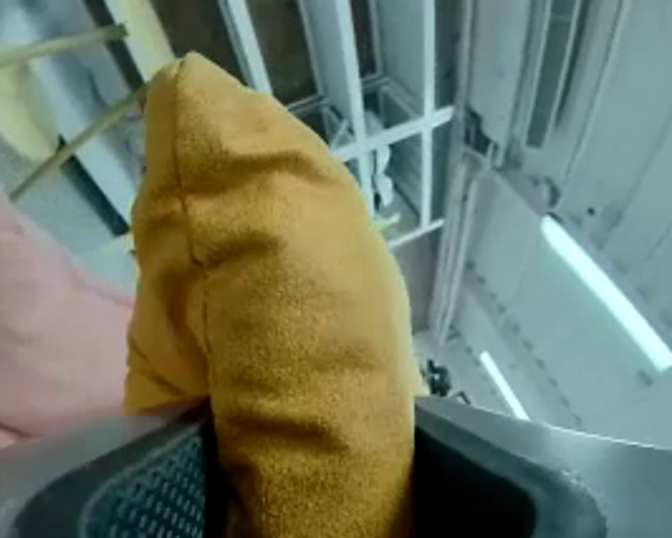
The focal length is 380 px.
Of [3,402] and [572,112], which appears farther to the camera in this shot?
[572,112]

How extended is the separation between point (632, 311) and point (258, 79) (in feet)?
7.941

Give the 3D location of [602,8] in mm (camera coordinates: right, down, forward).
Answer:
(1520, -1371, 1615)

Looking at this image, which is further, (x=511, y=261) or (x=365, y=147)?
(x=511, y=261)

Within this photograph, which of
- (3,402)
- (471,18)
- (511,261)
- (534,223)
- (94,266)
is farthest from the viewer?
(511,261)

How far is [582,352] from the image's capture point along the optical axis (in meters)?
3.251

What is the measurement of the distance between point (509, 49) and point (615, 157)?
0.955 meters

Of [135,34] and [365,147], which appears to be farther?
[365,147]

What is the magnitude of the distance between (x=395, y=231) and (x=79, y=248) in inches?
82.81

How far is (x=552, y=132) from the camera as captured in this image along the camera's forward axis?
2503mm

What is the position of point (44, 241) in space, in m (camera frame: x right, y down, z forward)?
(-0.305, -0.021, 0.338)

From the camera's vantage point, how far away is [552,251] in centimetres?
313.7

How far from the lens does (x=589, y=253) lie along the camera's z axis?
223.8 cm

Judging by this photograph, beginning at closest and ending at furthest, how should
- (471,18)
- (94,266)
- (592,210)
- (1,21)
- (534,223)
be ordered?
(1,21)
(94,266)
(471,18)
(592,210)
(534,223)

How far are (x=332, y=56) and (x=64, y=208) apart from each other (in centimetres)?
152.6

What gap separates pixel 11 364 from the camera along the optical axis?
0.309 meters

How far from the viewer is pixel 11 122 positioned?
30.26 inches

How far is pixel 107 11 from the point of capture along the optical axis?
1483 mm

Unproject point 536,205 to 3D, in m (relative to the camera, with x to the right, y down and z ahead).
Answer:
(1.579, -0.461, 2.830)

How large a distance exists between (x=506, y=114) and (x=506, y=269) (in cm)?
197.5

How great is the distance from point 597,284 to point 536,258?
1214 millimetres

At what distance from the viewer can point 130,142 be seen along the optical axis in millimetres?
2011

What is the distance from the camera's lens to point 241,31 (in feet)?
4.256
